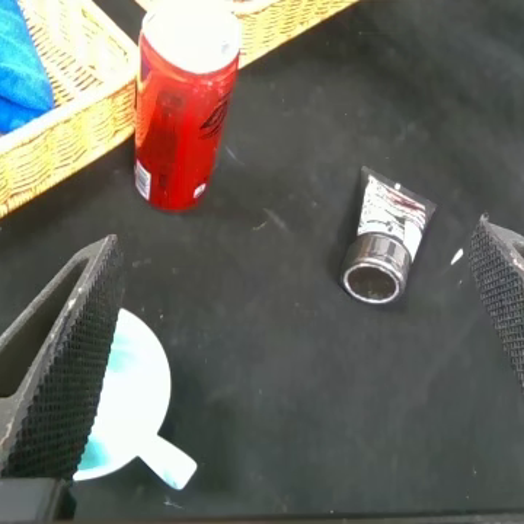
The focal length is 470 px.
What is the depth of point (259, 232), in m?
0.375
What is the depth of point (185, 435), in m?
0.293
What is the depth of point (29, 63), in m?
0.341
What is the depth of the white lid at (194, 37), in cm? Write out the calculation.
Actual size ≈ 5.1 cm
Edge pixels: (146, 37), (240, 37)
Size in the image = 240 - 146 = 94 px
Distance = focal length · actual size / size in the image = 470 · 5.1 / 94 = 25.5 cm
